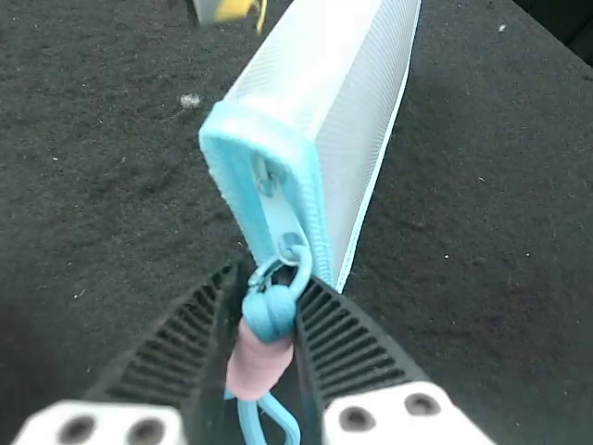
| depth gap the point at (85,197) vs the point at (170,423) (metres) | 0.132 |
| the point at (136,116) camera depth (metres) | 0.238 |
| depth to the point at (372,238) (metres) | 0.231 |
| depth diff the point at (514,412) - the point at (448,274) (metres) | -0.031 |
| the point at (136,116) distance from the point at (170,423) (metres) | 0.201 |
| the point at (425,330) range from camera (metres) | 0.211 |
